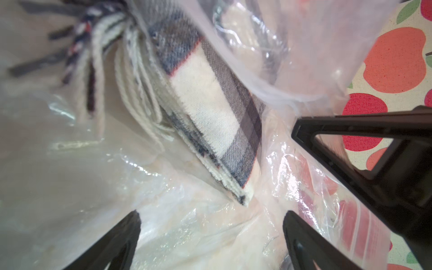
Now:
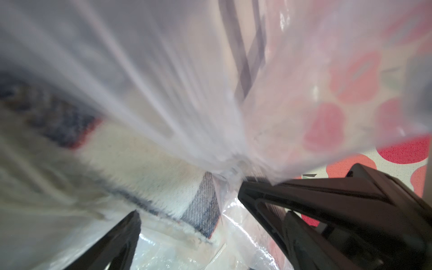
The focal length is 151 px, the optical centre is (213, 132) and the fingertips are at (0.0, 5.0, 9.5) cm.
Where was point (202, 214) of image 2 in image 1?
[241, 156]
